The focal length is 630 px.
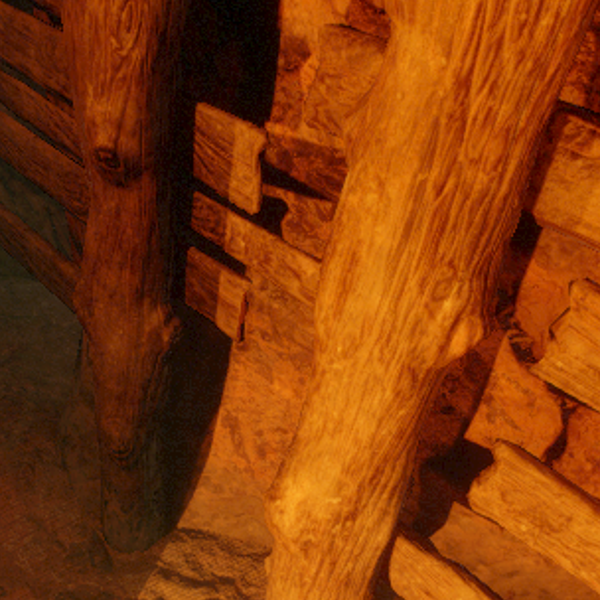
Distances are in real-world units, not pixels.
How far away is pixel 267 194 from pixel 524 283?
1.01 meters

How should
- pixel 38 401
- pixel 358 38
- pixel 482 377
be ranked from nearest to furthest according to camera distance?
1. pixel 358 38
2. pixel 482 377
3. pixel 38 401

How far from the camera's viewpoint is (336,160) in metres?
2.28

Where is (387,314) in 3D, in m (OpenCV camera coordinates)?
(0.19, 0.04, 1.35)

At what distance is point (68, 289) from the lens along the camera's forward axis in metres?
3.08

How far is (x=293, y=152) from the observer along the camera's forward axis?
7.74 ft

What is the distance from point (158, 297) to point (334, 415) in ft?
3.26

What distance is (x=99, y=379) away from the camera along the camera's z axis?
249 cm

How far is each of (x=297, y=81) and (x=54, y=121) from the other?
1127 millimetres

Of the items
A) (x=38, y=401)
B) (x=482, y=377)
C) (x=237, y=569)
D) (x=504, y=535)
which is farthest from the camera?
(x=38, y=401)

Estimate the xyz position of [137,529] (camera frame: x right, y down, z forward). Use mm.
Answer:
(-777, 1106, 2880)

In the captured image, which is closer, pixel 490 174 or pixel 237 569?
pixel 490 174

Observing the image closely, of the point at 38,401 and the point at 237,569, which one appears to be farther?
the point at 38,401

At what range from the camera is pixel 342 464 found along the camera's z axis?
1.58 m

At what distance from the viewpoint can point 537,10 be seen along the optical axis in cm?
105

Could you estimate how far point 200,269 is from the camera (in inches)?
90.0

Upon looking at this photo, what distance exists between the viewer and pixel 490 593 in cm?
185

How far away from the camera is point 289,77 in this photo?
2237 mm

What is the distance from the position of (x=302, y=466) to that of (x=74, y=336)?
10.0 feet

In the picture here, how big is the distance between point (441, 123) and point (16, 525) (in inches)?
113

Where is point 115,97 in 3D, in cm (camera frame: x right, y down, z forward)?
(-53, -56, 188)

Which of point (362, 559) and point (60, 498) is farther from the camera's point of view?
point (60, 498)

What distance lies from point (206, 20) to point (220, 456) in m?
1.84
